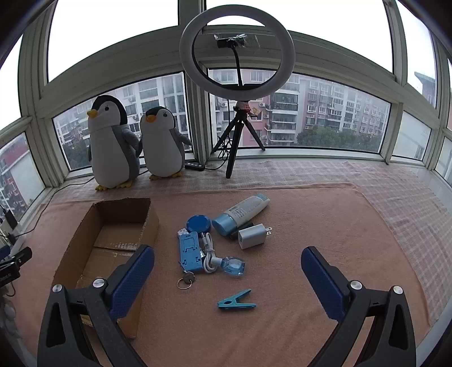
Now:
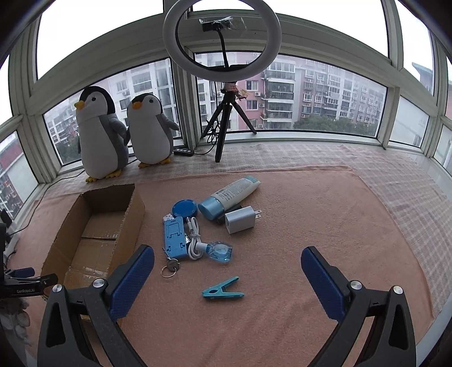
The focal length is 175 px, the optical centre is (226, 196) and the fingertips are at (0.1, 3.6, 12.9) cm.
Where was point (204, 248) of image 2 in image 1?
[219, 262]
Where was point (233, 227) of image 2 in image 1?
[246, 243]
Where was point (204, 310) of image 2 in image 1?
[218, 320]
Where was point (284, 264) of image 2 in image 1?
[291, 277]
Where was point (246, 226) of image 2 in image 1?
[257, 242]
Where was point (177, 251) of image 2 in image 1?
[193, 265]
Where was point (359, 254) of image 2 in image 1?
[360, 269]
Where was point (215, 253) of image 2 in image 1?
[229, 267]
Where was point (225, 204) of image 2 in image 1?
[238, 221]
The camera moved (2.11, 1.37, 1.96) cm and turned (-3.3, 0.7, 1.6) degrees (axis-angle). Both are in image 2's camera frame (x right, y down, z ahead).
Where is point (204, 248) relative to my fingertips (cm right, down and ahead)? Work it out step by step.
In image 1: (219, 262)
Lens distortion: small
Corrected for the turn = (219, 262) rotated by (3.3, -0.7, -1.6) degrees = (219, 251)
Parallax in x = 219 - 204 = 15 px
Pixels from centre = 219 - 226 = -7 px
Depth = (focal length * move right - pixels from centre * move ahead) / parallax = (175 * 2.11 - (-7) * 1.96) / 15 = (369.25 - (-13.72)) / 15 = 382.97 / 15 = 25.5 cm
Right of the camera: about -3.3 cm
Down from the camera: about 7.8 cm
From the fingertips = (right, down, depth) - fingertips = (-3.3, 7.8, 25.5) - (0.1, 3.6, 12.9) = (-3.4, 4.2, 12.6) cm
Between the fingers? no
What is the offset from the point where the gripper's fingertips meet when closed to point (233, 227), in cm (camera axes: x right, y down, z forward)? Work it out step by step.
In image 1: (246, 243)
Lens distortion: small
Corrected for the turn = (246, 243) rotated by (3.3, -0.7, -1.6) degrees = (245, 232)
Parallax in x = 245 - 233 = 12 px
Pixels from centre = 245 - 226 = 19 px
Depth = (focal length * move right - pixels from centre * move ahead) / parallax = (175 * 2.11 - 19 * 1.96) / 12 = (369.25 - 37.24) / 12 = 332.01 / 12 = 27.7 cm
Right of the camera = (x - centre x) * depth / focal length = (233 - 226) * 27.7 / 175 = 1.1 cm
Down from the camera = (y - centre y) * depth / focal length = (227 - 196) * 27.7 / 175 = 4.9 cm
From the fingertips = (right, down, depth) - fingertips = (1.1, 4.9, 27.7) - (0.1, 3.6, 12.9) = (1.0, 1.3, 14.8) cm
Between the fingers? no
